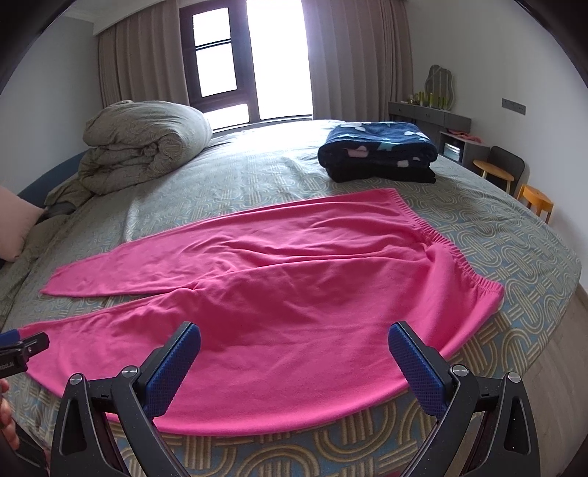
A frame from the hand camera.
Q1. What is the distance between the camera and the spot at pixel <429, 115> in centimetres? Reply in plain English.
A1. About 154.4 centimeters.

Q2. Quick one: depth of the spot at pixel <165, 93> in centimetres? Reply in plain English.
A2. The depth is 152.8 centimeters.

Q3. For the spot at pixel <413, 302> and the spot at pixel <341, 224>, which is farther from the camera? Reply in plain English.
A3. Looks like the spot at pixel <341, 224>.

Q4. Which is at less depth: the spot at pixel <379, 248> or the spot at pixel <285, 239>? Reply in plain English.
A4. The spot at pixel <379, 248> is closest.

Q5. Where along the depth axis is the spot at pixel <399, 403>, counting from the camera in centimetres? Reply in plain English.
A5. Estimated at 13.9 centimeters.

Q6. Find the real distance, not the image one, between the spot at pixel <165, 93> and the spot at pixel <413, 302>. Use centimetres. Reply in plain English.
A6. ~257.2 centimeters

